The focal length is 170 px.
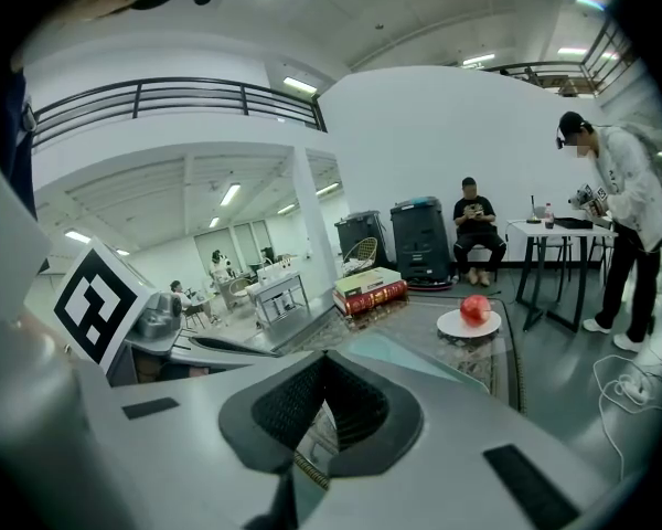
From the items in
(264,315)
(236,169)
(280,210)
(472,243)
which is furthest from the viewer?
(280,210)

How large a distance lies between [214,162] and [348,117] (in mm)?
2361

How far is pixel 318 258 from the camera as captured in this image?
104.81 inches

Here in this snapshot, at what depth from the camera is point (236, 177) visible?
2881 mm

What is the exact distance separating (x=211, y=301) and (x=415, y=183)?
469.0 centimetres

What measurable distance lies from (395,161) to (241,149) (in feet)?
7.198

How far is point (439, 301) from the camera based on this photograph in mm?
513

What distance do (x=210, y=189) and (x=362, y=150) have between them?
303.0 cm

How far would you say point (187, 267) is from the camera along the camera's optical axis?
4.132 meters

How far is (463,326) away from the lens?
352mm

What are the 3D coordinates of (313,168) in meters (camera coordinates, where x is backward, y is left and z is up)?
(-3.805, 0.408, 2.396)

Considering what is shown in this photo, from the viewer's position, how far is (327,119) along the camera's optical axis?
2629 mm

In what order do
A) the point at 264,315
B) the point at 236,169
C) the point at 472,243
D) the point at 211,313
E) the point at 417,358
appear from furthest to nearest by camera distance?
the point at 211,313
the point at 236,169
the point at 264,315
the point at 472,243
the point at 417,358

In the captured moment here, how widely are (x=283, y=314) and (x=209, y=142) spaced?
243.8cm

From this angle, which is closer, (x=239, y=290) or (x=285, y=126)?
(x=285, y=126)

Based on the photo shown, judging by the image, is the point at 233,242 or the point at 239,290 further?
the point at 233,242

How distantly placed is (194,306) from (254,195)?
9.743 feet

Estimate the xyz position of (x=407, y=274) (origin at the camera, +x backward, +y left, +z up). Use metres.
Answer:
(-1.927, -0.930, -0.110)

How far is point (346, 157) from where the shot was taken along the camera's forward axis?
2663mm

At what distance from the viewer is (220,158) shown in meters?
2.086

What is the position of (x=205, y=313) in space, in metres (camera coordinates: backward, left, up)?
(-2.913, 2.627, -1.001)

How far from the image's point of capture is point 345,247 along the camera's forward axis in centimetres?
240.8
